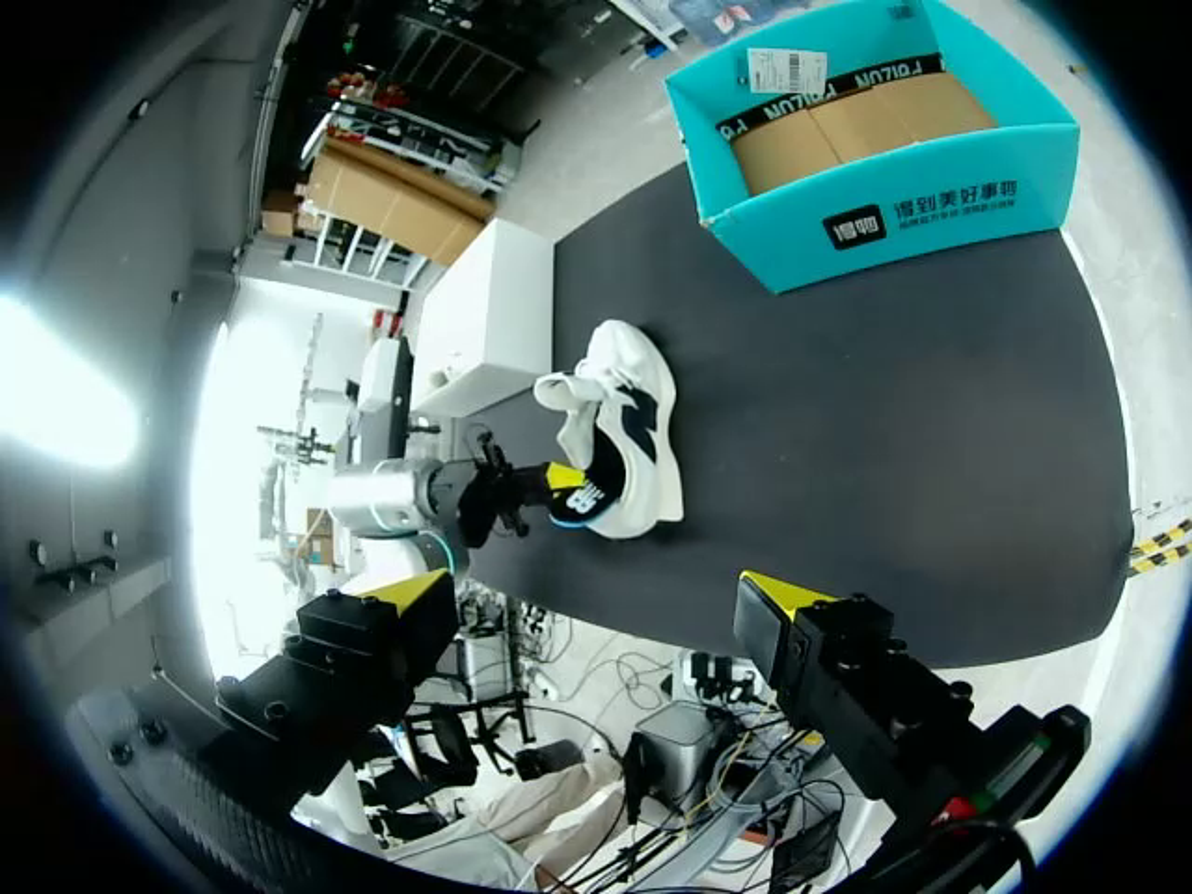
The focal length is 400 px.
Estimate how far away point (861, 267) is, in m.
0.315
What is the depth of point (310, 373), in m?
3.241
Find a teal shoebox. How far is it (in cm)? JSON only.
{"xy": [863, 215], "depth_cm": 24.0}
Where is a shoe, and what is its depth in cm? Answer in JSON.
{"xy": [619, 395], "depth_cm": 45.5}
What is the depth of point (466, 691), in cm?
168.1
